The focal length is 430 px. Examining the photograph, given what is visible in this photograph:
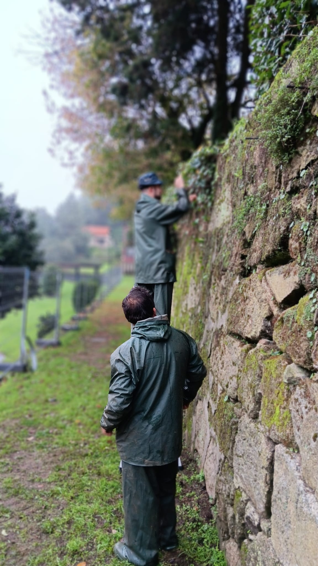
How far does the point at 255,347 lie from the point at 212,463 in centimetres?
110

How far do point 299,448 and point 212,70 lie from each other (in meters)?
9.86

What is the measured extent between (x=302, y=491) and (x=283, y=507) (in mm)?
238

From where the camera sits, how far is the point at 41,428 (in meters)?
5.17

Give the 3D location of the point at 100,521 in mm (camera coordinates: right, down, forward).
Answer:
(-449, 1820, 3303)

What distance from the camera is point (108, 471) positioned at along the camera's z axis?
13.1 feet

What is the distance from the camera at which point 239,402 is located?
2814 mm

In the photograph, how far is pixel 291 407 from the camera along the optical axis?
6.88ft

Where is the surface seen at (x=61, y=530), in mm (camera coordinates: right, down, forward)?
(-728, 1847, 3221)

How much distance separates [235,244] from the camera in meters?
3.23

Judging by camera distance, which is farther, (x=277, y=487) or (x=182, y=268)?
(x=182, y=268)

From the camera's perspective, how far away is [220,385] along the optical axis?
3.22 meters

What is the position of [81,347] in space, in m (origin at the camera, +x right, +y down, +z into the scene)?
(-1.72, 1.44, 9.62)

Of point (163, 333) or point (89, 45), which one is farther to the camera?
point (89, 45)

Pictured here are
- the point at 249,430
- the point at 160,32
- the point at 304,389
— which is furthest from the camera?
the point at 160,32

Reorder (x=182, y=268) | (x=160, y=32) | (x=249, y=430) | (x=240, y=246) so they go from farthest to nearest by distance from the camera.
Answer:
1. (x=160, y=32)
2. (x=182, y=268)
3. (x=240, y=246)
4. (x=249, y=430)

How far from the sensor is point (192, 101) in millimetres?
10641

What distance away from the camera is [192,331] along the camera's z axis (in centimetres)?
423

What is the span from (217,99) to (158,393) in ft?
26.4

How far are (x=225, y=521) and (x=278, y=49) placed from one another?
3429 mm

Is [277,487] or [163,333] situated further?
[163,333]

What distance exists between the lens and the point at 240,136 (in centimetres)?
339

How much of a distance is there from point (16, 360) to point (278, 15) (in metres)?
7.99
